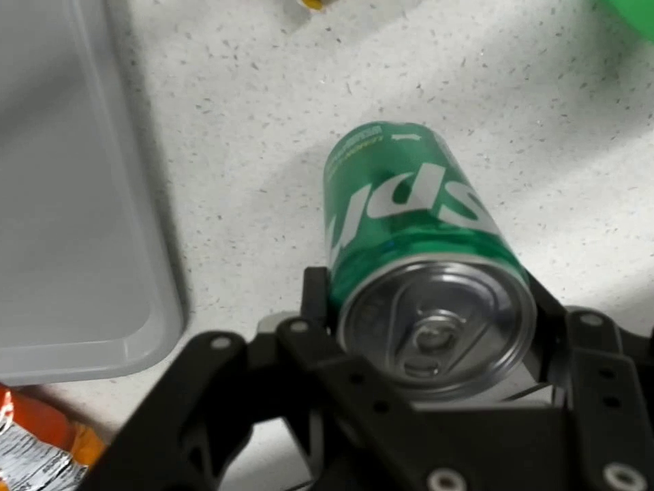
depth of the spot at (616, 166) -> Looks like 11.2 inches.
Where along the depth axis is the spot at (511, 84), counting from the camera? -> 9.7 inches or so.
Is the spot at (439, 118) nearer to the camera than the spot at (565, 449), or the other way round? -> The spot at (565, 449), I think.
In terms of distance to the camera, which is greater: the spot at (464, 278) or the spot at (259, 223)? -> The spot at (259, 223) is the farther one.
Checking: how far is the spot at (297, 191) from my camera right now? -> The camera is 10.7 inches from the spot at (297, 191).
